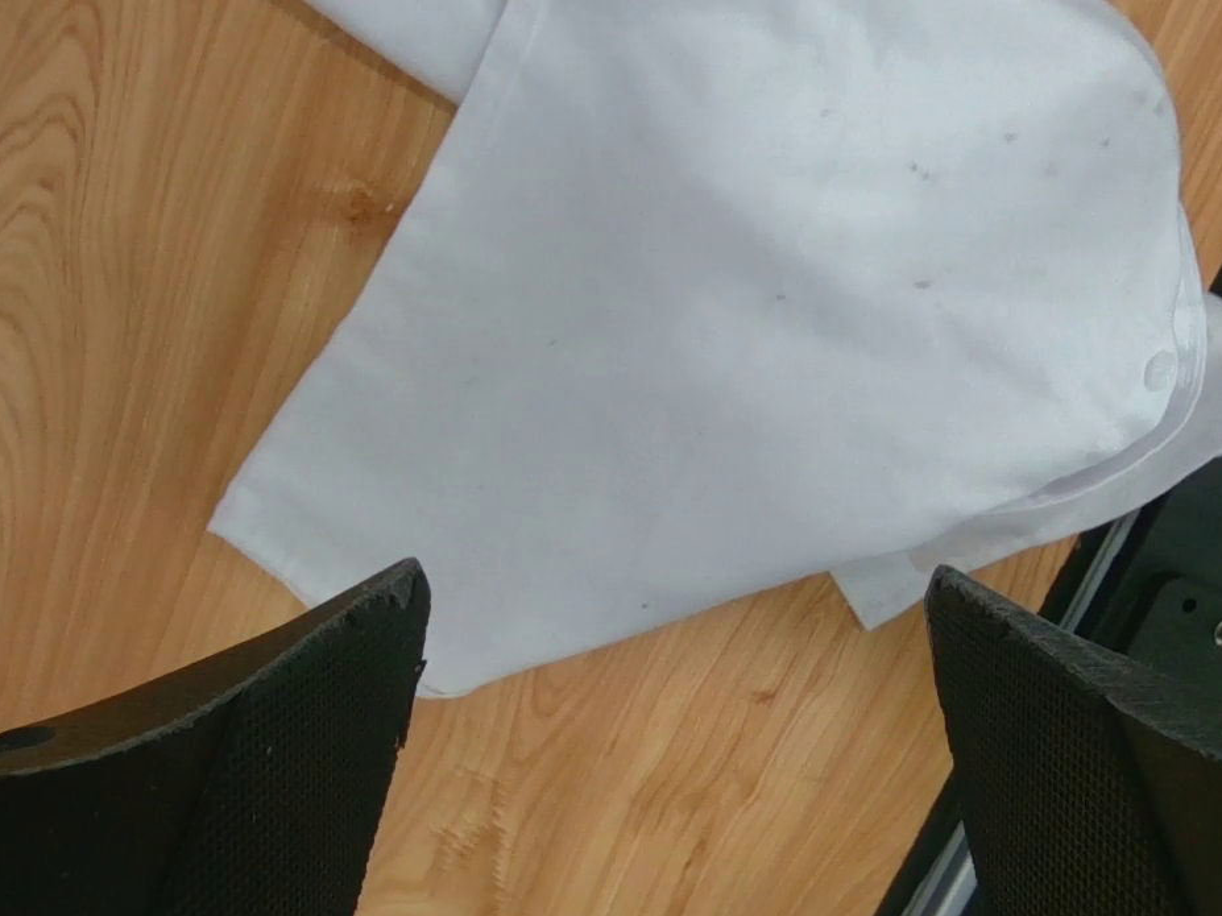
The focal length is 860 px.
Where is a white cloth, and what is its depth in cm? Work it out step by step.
Pixel: (771, 334)
Opposite edges: (304, 378), (1184, 224)
Apparent span = sqrt((1184 - 304)^2 + (378 - 224)^2) = 893 px
Actual span ≈ 27.9 cm
Depth = focal length * actual span / apparent span = 860 * 27.9 / 893 = 26.9 cm
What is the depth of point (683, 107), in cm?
26.6
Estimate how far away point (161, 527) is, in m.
0.290
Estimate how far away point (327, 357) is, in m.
0.286
